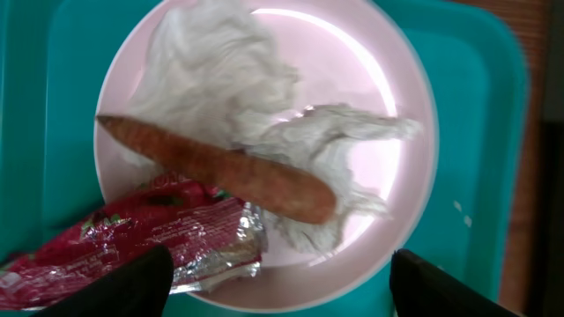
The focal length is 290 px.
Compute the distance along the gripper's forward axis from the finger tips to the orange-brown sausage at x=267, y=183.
Approx. 2.0 inches.
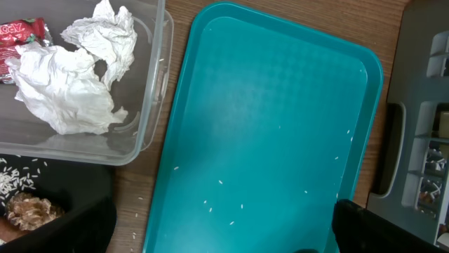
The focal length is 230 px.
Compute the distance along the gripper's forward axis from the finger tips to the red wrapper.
Approx. 7.6 inches.
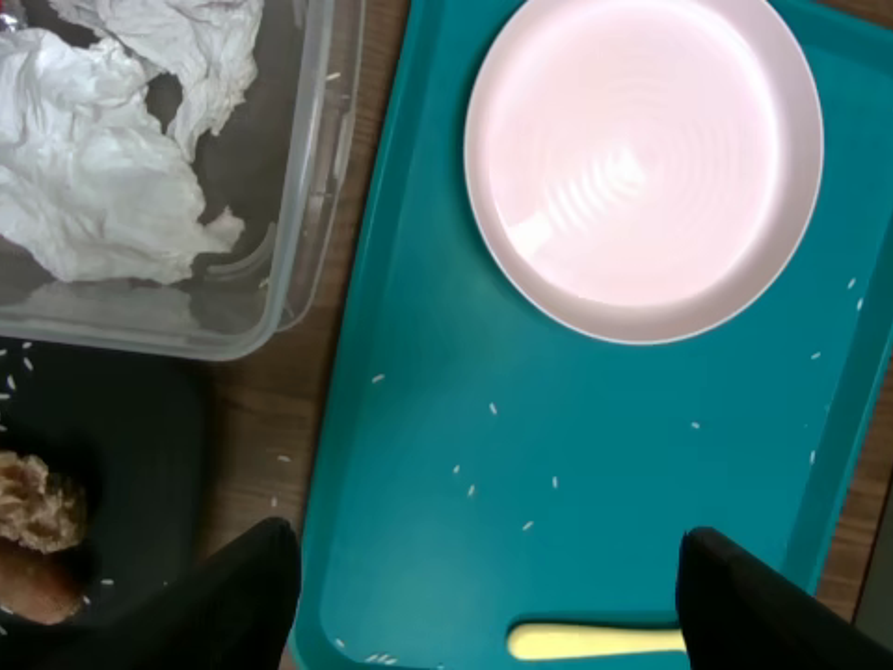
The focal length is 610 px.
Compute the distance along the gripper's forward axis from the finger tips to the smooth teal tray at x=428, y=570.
Approx. 6.7 inches.
